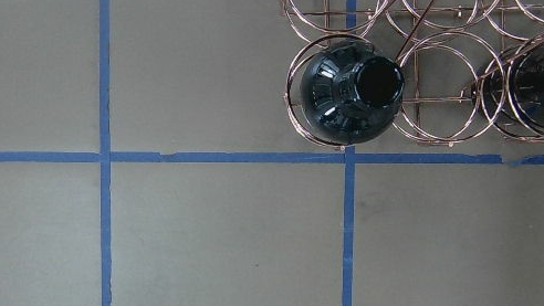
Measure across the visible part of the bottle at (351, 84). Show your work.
Physical span ≈ 6.9 cm
Endpoints: (343, 41), (362, 141)
Span in the image = √((362 - 343)² + (141 - 41)²) = 102 px
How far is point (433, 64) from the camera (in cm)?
50.5
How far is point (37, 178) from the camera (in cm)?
50.9
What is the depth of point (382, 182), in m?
0.513
